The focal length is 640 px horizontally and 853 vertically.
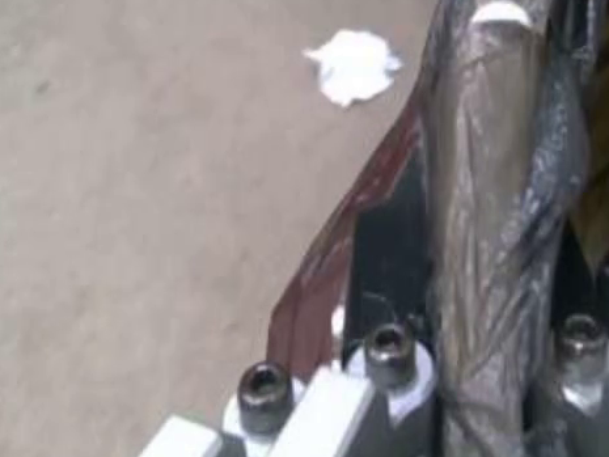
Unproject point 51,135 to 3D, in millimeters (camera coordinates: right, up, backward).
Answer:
(-289, 82, -788)

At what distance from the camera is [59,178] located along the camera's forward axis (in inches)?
29.59

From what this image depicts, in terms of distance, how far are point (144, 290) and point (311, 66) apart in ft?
0.90

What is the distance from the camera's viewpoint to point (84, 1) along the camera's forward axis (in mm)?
906

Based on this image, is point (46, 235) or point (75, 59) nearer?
point (46, 235)

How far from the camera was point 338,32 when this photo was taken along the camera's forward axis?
0.79m

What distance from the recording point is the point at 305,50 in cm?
78.9

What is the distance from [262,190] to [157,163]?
0.13m

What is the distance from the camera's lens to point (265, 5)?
839mm

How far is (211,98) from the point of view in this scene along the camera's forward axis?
769 millimetres

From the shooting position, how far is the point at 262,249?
0.66 metres

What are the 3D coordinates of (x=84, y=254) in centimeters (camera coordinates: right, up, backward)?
(-22.0, -1.9, -69.4)

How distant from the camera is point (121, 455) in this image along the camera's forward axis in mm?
582

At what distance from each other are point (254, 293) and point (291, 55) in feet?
0.85

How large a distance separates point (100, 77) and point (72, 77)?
3.6 cm

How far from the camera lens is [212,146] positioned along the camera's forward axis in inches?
28.92

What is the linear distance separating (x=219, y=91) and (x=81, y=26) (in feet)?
0.77

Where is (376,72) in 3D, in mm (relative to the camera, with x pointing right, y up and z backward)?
(87, 138, -749)

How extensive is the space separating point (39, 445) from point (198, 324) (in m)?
0.15
